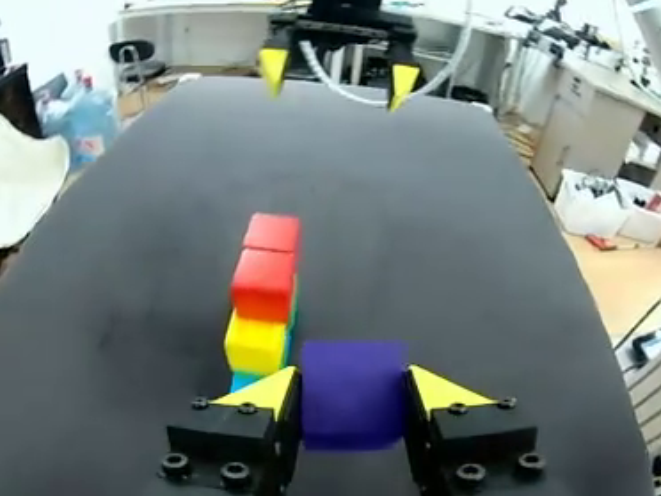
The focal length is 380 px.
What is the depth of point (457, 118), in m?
0.701
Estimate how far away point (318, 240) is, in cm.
39.7
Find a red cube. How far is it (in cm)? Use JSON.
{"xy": [260, 283], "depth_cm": 19.3}
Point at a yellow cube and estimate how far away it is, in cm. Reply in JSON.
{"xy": [253, 342], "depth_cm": 19.8}
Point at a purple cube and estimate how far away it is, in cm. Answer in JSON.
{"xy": [352, 377], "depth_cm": 10.4}
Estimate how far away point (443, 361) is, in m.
0.301
